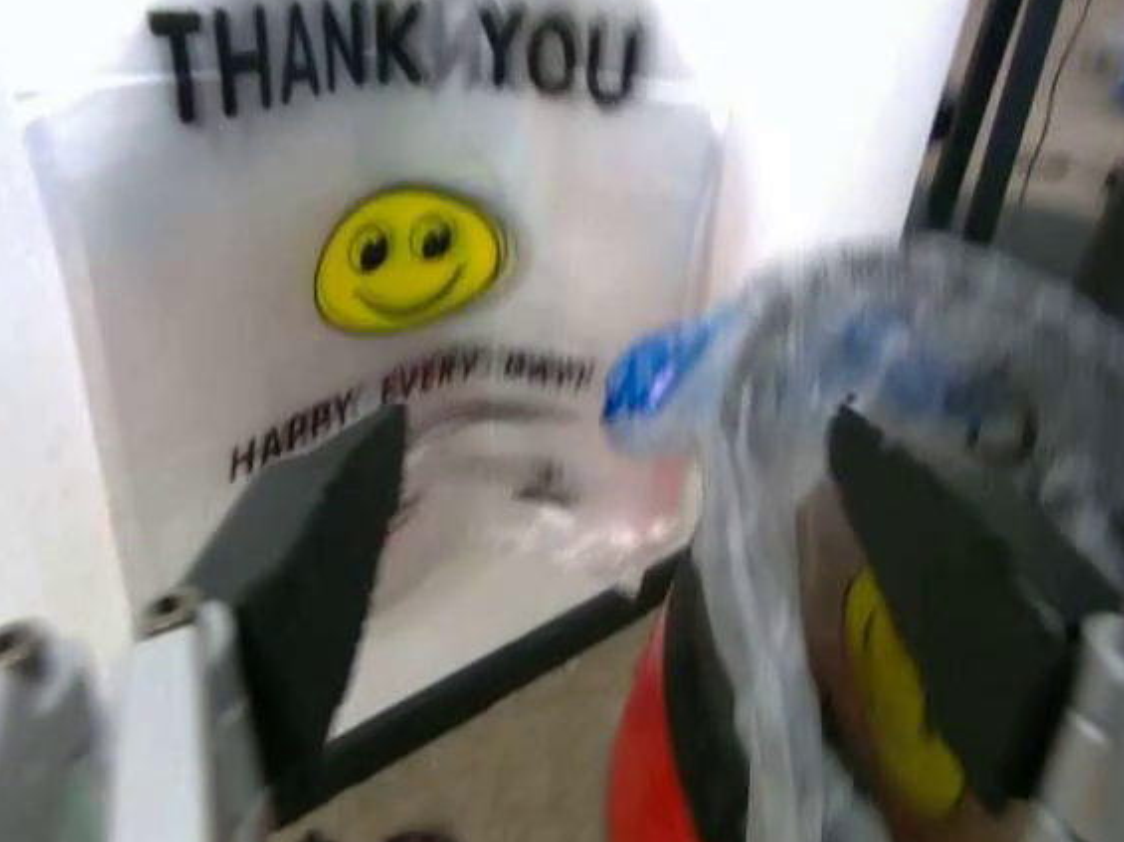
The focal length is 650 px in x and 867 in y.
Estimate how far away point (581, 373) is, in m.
0.398
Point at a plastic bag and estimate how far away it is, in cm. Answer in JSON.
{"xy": [476, 241], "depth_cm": 36.2}
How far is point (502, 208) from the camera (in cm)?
35.5
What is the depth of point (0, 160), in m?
0.268
